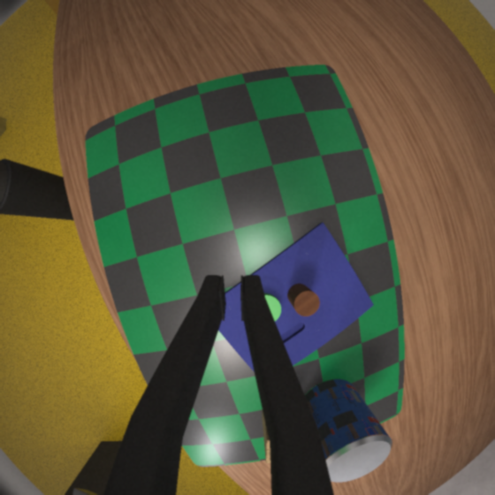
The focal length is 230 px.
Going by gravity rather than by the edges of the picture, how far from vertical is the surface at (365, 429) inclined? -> 0°
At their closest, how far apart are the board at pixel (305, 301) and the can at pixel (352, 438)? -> 1.8 inches
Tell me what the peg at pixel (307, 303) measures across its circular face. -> 0.9 inches
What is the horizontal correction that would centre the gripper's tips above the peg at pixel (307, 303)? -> 2.5 inches
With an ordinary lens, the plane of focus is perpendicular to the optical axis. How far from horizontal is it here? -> 2°
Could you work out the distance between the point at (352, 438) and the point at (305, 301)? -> 5.3 inches
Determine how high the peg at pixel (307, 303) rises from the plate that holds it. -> 1.4 inches
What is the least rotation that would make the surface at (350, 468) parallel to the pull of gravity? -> 90°
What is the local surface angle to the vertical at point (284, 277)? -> 90°
